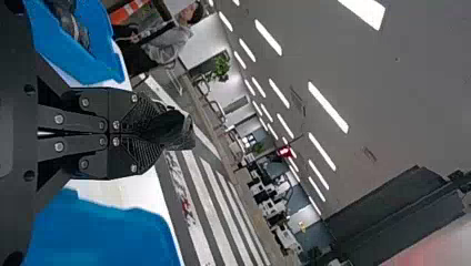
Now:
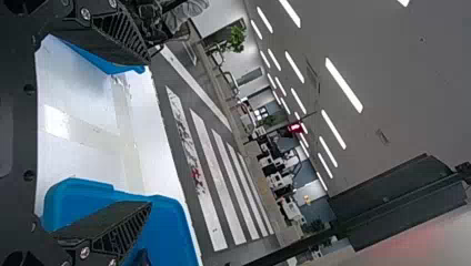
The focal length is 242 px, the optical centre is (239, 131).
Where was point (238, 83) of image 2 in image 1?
[224, 112]
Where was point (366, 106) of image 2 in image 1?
[351, 126]
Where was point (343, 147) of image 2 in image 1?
[333, 169]
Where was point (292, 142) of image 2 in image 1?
[282, 167]
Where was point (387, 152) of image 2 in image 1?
[376, 170]
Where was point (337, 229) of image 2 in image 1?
[338, 251]
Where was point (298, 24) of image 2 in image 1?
[279, 53]
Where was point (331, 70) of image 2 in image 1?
[315, 93]
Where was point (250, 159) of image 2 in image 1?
[241, 186]
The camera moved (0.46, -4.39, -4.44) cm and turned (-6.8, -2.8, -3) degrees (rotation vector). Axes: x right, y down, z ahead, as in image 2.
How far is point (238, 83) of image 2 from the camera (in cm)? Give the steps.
In image 1: (224, 112)
Lens distortion: small
Without the rotation = (224, 112) rotated by (6.8, 2.8, 3) degrees = (237, 82)
Shift in x = 237 - 238 = -1 px, too small to triangulate
Depth: about 822.3 cm
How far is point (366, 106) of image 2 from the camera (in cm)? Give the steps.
In image 1: (351, 126)
Lens distortion: small
Without the rotation = (351, 126) rotated by (6.8, 2.8, 3) degrees = (368, 103)
Shift in y = 103 - 106 = -3 px, too small to triangulate
Depth: about 412.4 cm
